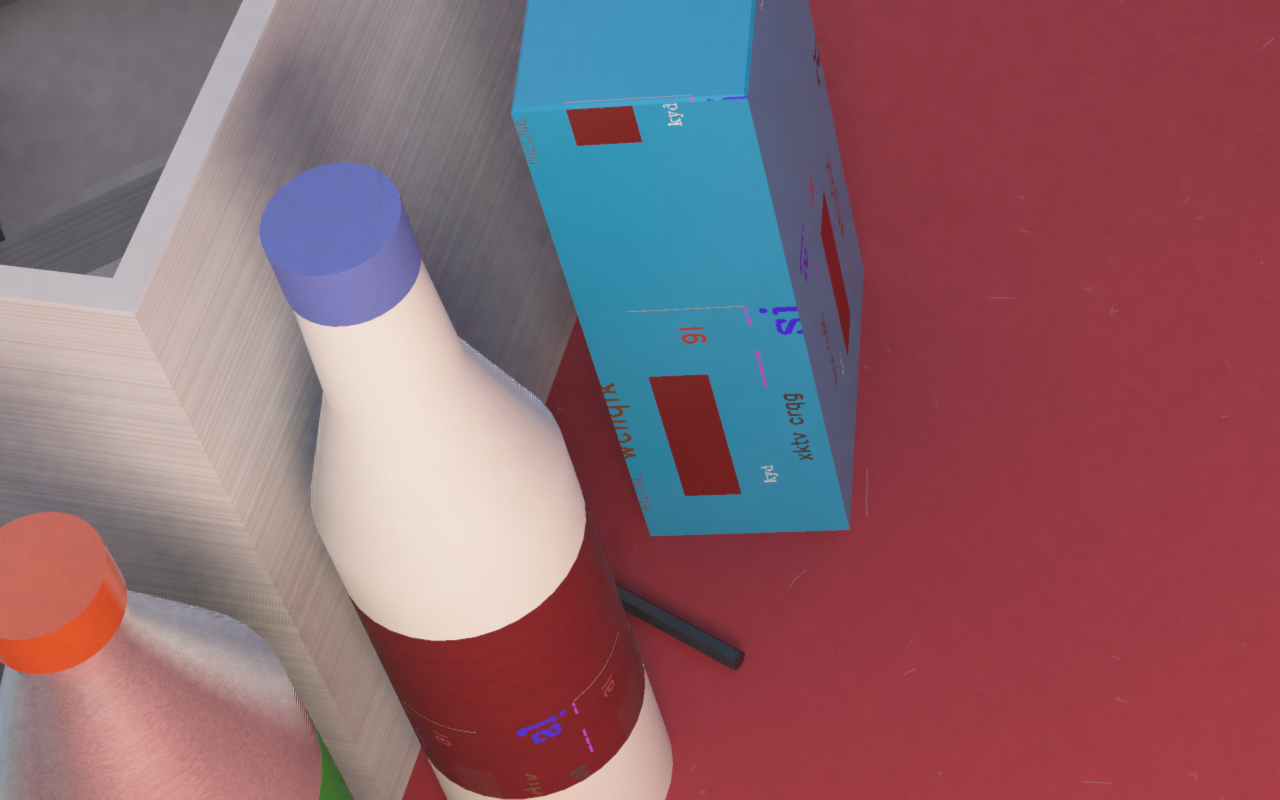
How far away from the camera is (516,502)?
68.5 cm

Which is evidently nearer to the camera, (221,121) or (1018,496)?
(221,121)

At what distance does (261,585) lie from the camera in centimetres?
72.7

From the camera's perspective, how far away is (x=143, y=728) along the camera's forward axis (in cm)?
62.6

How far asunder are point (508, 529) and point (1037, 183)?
27.7 cm

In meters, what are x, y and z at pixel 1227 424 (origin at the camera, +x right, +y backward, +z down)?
(0.160, -0.840, 0.007)

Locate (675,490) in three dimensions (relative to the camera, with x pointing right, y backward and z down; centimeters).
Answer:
(1.0, -83.3, 2.4)

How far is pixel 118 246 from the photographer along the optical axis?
818 mm

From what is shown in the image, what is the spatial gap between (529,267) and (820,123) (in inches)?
3.84

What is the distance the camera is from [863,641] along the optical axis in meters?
0.821

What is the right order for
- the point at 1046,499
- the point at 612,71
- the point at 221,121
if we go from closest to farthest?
1. the point at 221,121
2. the point at 612,71
3. the point at 1046,499

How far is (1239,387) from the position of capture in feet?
2.778

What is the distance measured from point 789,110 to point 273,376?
0.148 meters

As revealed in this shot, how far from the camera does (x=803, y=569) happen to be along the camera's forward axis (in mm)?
838

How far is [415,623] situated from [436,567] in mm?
23

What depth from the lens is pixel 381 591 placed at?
0.695 metres

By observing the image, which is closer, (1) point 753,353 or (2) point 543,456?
(2) point 543,456
